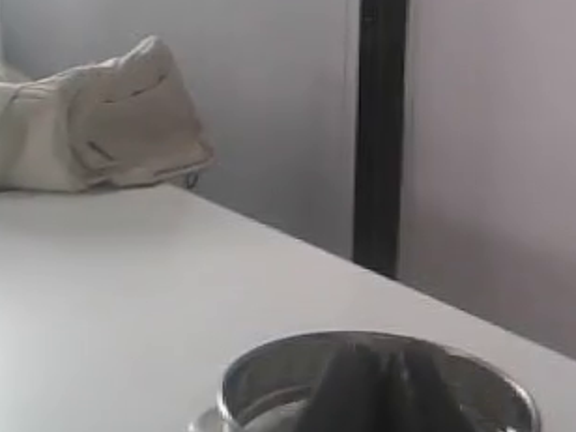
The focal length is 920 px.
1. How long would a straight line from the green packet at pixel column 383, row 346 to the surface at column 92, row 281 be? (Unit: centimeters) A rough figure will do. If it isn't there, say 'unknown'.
unknown
2. Where in the image can you see a beige bag? If it isn't there, say 'unknown'.
column 68, row 118
3. between the surface at column 30, row 216 and the surface at column 410, row 21 which is further from camera
surface at column 410, row 21
